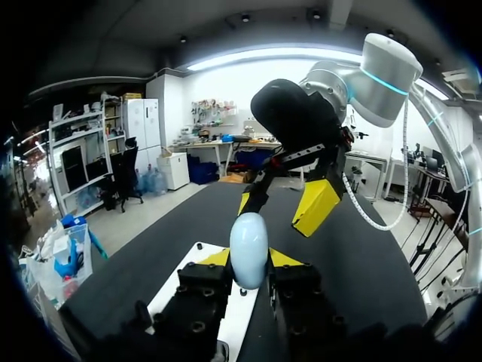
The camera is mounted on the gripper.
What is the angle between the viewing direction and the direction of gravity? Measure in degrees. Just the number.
71

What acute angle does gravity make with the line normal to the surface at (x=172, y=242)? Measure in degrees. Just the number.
0

